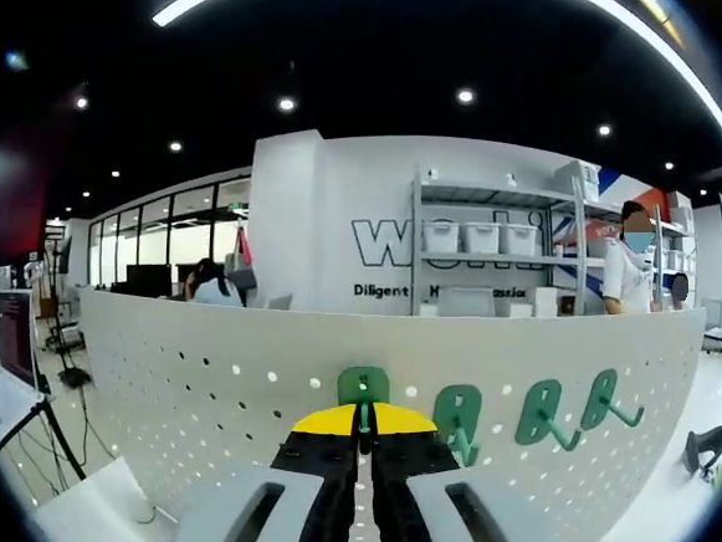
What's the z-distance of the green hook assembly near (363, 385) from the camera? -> By my estimate, the green hook assembly near (363, 385) is 0.4 feet from the camera.
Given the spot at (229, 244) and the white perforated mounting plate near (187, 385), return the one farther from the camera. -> Measured from the camera, the farther of the spot at (229, 244) and the white perforated mounting plate near (187, 385) is the spot at (229, 244).
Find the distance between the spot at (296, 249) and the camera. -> The depth of the spot at (296, 249) is 7.9 feet.
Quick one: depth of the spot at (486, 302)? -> The photo places the spot at (486, 302) at a depth of 6.1 feet.
